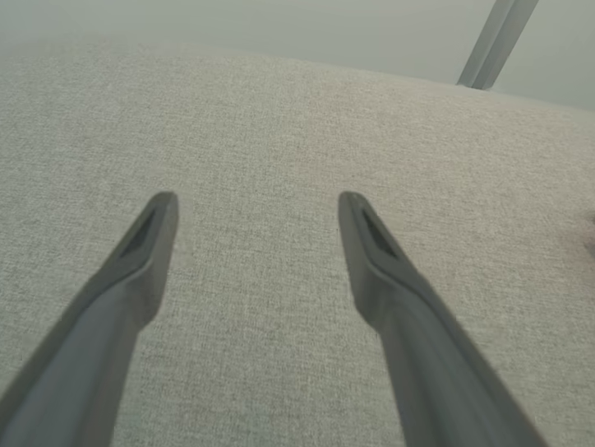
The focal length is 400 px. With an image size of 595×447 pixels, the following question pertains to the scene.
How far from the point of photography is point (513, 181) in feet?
1.01

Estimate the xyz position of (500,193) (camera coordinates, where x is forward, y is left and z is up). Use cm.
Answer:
(29.4, -14.1, 2.2)

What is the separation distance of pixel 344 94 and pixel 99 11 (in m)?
0.56

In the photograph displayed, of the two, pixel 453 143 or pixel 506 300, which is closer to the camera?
pixel 506 300

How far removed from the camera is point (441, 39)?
709 mm

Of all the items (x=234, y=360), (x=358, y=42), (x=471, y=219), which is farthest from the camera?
(x=358, y=42)

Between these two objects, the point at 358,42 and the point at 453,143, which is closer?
the point at 453,143

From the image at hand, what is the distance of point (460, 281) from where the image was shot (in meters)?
0.23

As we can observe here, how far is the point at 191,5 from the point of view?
65.5 cm

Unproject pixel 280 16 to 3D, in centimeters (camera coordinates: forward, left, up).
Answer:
(67.2, 2.6, 36.7)

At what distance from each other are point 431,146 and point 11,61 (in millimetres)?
393

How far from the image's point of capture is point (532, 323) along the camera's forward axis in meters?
0.23

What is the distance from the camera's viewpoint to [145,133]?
10.73 inches

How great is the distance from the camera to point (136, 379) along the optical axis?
16.9 centimetres

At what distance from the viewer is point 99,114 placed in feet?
0.93

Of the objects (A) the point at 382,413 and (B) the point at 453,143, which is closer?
(A) the point at 382,413

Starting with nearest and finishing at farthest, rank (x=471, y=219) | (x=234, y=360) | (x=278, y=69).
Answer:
1. (x=234, y=360)
2. (x=471, y=219)
3. (x=278, y=69)

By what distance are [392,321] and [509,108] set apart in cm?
41.7

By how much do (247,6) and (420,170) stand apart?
526mm

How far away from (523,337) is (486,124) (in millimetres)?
218

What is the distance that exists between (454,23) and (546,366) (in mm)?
650

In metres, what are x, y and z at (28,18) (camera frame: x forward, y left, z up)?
(0.657, 0.507, 0.387)

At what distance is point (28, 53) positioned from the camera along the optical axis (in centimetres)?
35.1
